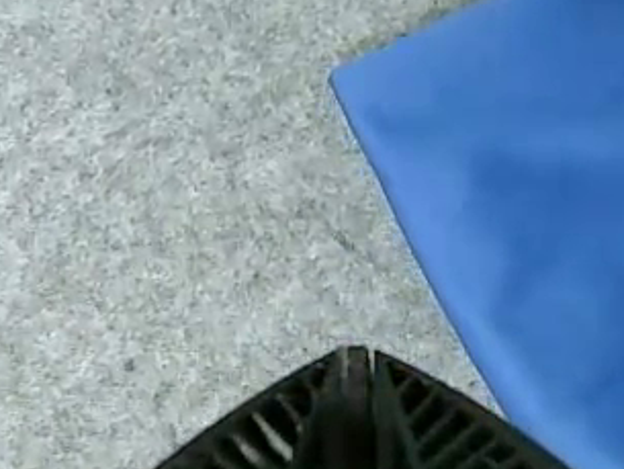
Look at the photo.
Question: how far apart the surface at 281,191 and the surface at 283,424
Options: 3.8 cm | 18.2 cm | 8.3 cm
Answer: 18.2 cm

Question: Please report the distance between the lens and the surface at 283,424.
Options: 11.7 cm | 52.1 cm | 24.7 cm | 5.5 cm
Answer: 11.7 cm

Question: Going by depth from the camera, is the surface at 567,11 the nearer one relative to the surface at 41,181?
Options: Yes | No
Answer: Yes

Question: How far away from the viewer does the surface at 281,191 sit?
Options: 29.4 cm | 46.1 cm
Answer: 29.4 cm

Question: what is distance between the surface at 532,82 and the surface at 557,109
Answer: 1.1 cm

